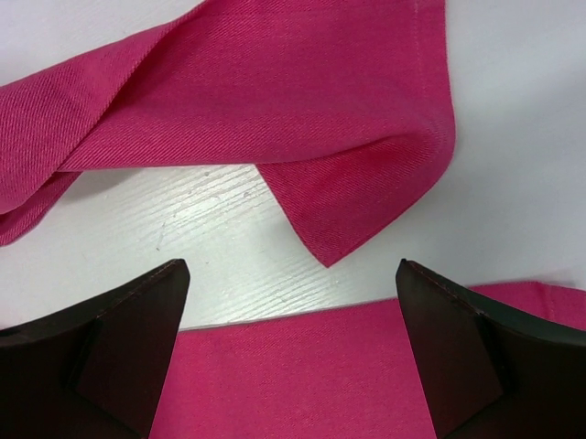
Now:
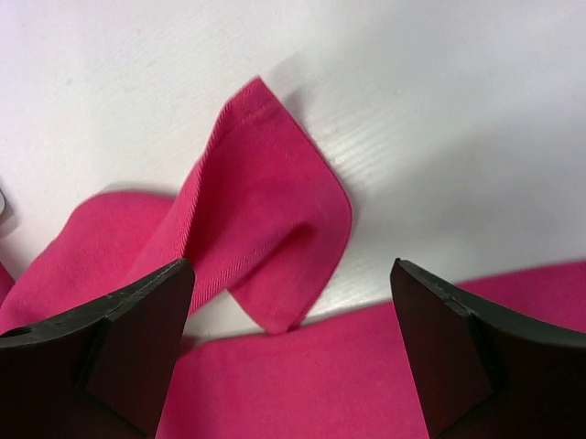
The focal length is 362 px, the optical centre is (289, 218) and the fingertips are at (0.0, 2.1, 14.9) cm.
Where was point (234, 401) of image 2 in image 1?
[204, 392]
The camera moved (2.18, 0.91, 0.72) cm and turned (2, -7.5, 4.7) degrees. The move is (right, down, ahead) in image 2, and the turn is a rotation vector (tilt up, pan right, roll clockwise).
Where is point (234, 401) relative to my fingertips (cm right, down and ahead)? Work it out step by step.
In image 1: (204, 392)
Lens distortion: small
Without the rotation = (204, 392) rotated by (-2, 7.5, -4.7) degrees = (267, 409)
Parallax in x = 267 - 234 = 33 px
Pixels from centre = 267 - 289 = -22 px
Depth = (focal length × move right - pixels from centre × move ahead) / parallax = (362 × 2.18 - (-22) × 0.72) / 33 = (789.16 - (-15.84)) / 33 = 805 / 33 = 24.4 cm
Right of the camera ≈ -3.7 cm
Down from the camera ≈ 12.5 cm
Offset = (right, down, depth) - fingertips = (-3.7, 12.5, 24.4) - (0.0, 2.1, 14.9) = (-3.7, 10.4, 9.5) cm
Is that point where the fingertips would close? no
